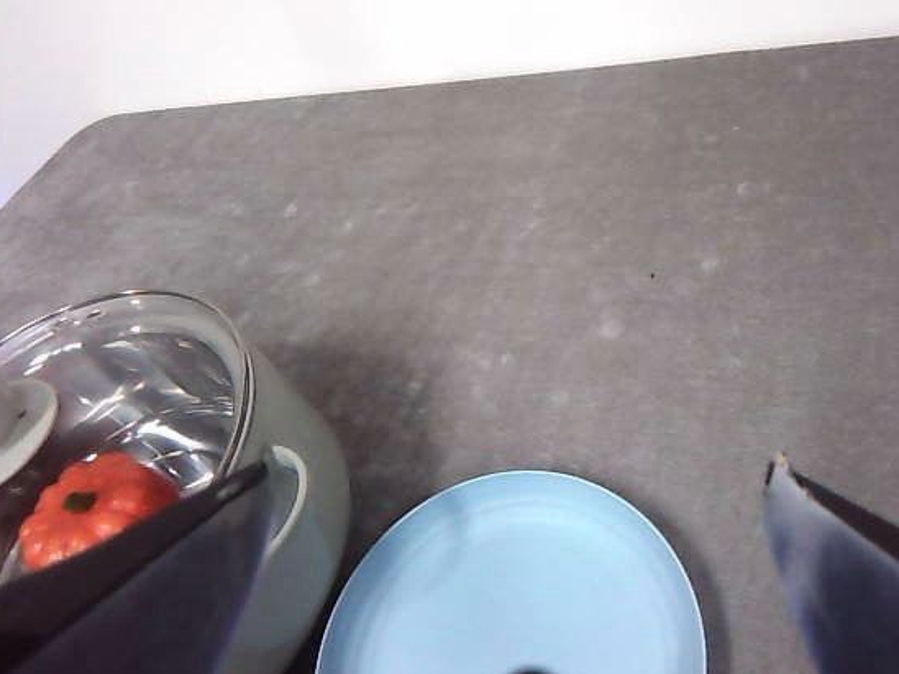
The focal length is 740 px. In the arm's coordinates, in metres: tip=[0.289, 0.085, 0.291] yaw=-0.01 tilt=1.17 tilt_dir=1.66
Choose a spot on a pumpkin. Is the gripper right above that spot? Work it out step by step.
Pumpkin: pixel (92, 507)
Where the gripper would land: below the image
Error right in the image ~ -0.264 m
Error up in the image ~ 0.133 m
Image right, in the arm's axes = (cos(yaw), sin(yaw)) = (cos(-0.01), sin(-0.01)) = (1.000, -0.010)
Image up, in the arm's axes = (-sin(yaw), cos(yaw)) = (0.010, 1.000)
Move = error right * image right + error up * image up = -0.264 * (1.000, -0.010) + 0.133 * (0.010, 1.000) = (-0.263, 0.136) m
New position = tip + move = (0.289, 0.085) + (-0.263, 0.136) = (0.026, 0.221) m
Distance to move = sqrt((-0.263)**2 + 0.136**2) = 0.296 m
Lined up (within 0.02 m)? 0.296 >= 0.02, so no
